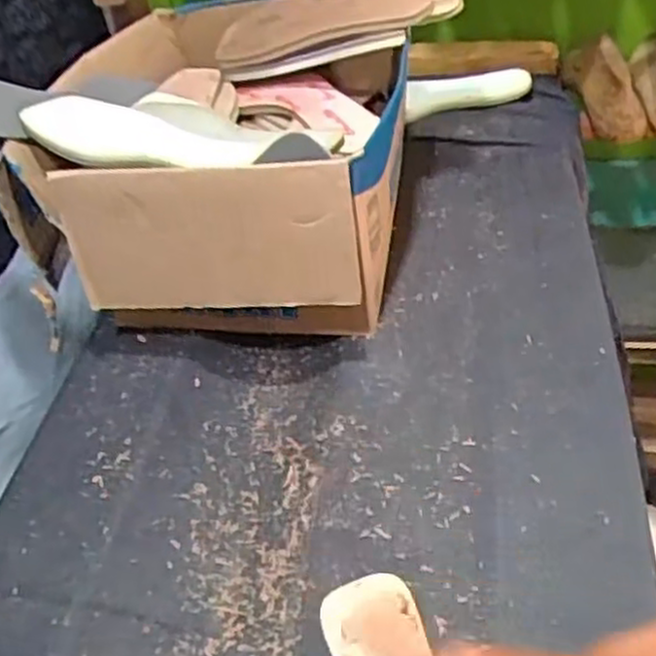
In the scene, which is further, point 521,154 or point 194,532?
point 521,154

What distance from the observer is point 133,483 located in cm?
59.5

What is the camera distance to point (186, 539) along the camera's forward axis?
1.877 ft

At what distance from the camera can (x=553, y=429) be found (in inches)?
22.47

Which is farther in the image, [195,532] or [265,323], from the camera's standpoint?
[265,323]

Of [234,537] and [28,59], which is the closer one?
[234,537]

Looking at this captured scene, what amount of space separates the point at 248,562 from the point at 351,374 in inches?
6.94

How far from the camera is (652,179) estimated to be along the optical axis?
128.1 cm

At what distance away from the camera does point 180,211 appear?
0.598 m

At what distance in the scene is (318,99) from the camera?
0.753m

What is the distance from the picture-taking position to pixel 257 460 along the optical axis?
0.630 metres

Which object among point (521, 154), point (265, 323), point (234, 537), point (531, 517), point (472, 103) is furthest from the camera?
point (472, 103)

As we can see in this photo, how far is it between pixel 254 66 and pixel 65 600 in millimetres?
530

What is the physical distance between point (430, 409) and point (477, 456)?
6.0cm

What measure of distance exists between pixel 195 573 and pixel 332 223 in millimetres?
277

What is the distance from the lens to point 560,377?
611 mm

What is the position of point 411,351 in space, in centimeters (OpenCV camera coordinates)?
(7.2, 2.0, 65.9)

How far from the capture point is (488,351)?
656 millimetres

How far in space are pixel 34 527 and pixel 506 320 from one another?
0.415 m

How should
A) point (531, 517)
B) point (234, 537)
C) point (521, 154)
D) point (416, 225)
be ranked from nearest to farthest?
point (531, 517) < point (234, 537) < point (416, 225) < point (521, 154)

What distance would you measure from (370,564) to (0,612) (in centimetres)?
24.7

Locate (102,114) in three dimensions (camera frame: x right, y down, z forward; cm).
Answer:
(-20.5, -19.5, 71.9)

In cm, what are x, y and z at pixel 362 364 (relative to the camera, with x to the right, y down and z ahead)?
(2.9, 3.1, 65.4)
